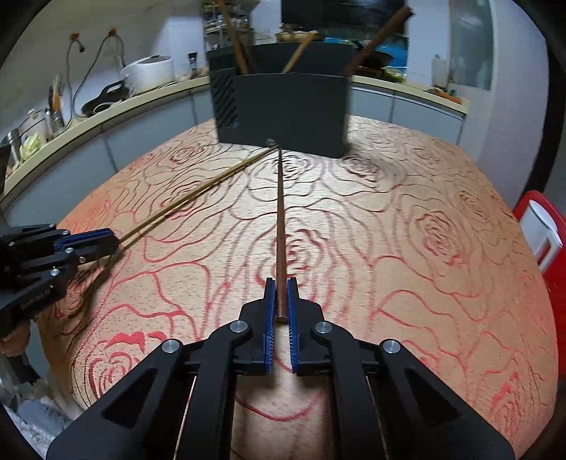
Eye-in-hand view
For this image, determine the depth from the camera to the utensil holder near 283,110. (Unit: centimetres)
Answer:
26.2
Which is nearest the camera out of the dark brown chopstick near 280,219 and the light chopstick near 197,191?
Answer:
dark brown chopstick
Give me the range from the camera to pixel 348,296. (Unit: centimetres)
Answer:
13.2
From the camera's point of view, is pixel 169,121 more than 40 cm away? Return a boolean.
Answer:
True
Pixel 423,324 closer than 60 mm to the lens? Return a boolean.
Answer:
False
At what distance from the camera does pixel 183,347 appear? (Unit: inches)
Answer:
2.5
